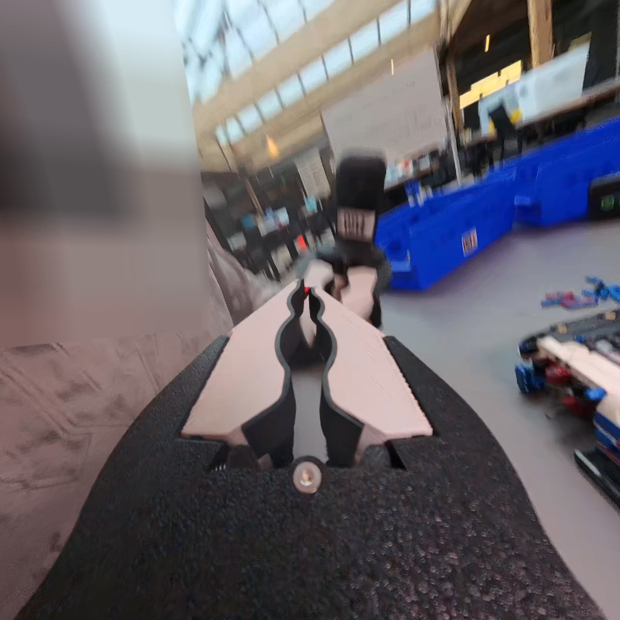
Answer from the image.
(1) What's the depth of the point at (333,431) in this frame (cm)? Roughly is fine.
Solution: Roughly 7cm from the viewpoint.
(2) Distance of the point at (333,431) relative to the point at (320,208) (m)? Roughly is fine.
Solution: They're about 5.22m apart.
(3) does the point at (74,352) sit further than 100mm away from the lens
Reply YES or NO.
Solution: YES
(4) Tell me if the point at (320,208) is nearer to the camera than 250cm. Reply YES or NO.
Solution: NO
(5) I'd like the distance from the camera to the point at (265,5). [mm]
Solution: Roughly 4401mm from the viewpoint.
